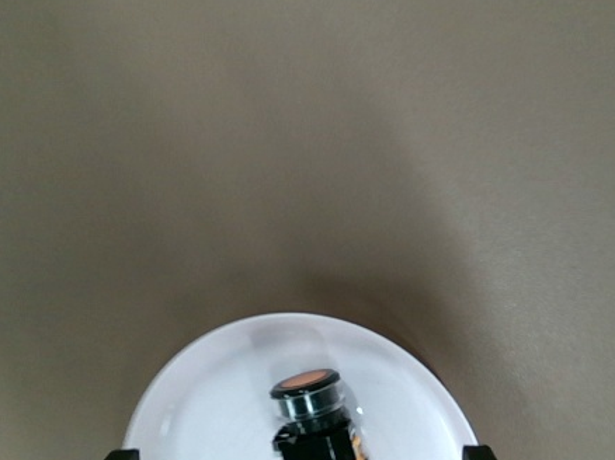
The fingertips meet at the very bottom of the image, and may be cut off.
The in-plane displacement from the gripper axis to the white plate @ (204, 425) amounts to 0.06 meters to the left and 0.04 meters down.
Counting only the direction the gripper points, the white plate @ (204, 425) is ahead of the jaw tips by 0.12 meters.
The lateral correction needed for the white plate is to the left.
